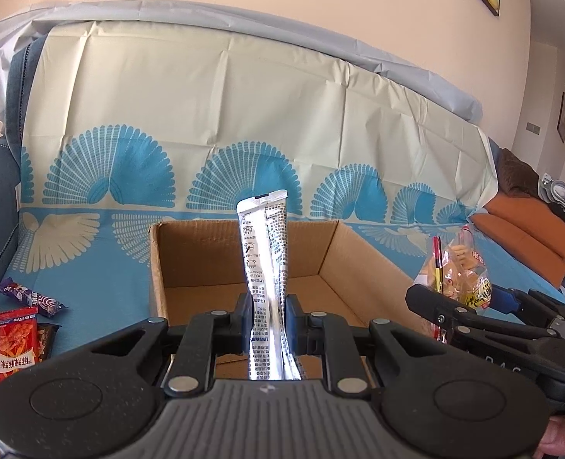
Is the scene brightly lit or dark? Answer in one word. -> Bright
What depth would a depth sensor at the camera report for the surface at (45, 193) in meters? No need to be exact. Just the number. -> 0.40
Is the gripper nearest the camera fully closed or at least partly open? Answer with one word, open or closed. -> Open
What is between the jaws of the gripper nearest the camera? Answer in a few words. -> A tall, narrow silver foil packet
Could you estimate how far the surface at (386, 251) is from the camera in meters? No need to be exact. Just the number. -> 0.69
